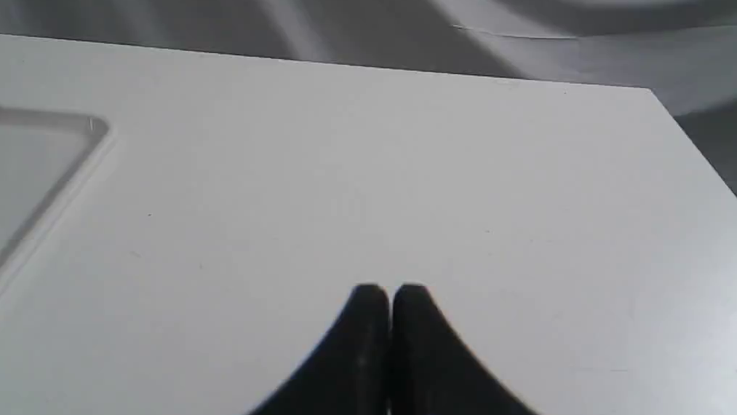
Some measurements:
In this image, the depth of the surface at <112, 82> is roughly 0.574m.
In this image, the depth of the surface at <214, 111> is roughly 0.552m.
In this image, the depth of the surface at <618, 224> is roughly 0.489m.
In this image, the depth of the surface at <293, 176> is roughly 0.485m.
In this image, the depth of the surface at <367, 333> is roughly 0.100m.
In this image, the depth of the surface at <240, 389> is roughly 0.321m.
